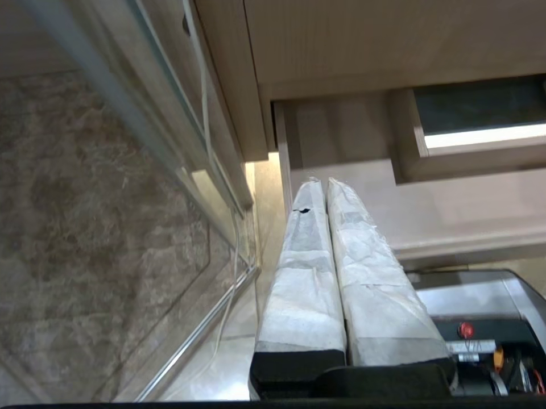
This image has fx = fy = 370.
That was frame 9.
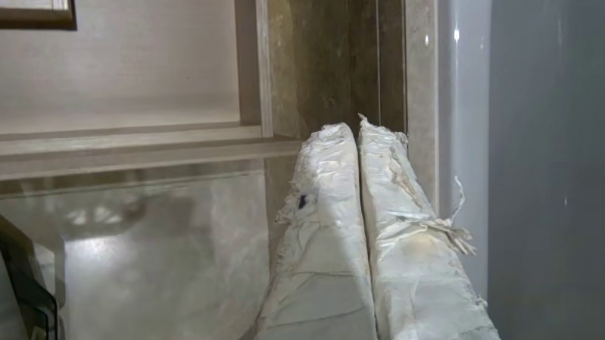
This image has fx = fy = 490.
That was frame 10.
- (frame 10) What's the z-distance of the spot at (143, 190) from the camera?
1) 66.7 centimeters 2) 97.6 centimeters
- 2)
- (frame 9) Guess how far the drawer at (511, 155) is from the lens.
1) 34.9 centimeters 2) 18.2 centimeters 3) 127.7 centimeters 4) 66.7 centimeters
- 4)
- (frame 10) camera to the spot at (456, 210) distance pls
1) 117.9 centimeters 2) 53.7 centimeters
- 2)
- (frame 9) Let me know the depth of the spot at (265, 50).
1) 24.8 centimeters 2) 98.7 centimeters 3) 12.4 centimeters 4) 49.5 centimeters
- 4)
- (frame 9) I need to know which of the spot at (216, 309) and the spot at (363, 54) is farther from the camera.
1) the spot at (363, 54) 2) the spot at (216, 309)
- 2)
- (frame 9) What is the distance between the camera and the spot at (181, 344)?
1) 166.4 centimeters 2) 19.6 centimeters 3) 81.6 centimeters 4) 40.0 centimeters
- 3)
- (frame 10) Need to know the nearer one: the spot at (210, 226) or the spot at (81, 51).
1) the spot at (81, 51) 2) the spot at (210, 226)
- 1)
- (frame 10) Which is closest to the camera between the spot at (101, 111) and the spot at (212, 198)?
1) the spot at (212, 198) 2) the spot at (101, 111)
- 2)
